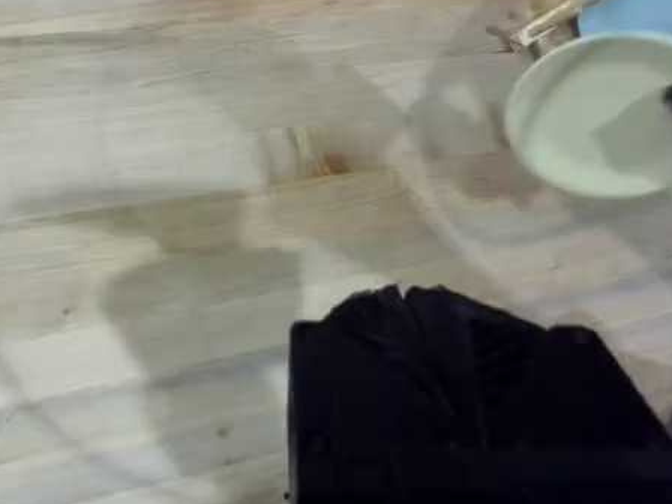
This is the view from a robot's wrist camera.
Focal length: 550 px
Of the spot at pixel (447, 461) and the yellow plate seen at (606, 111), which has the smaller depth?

the spot at pixel (447, 461)

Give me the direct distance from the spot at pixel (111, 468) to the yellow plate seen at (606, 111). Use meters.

0.430 m

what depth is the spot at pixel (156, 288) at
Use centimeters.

42.9 cm

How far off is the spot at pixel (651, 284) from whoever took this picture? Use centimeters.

59.6 cm

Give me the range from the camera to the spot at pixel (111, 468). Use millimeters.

421 mm

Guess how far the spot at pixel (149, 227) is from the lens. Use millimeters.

426 mm

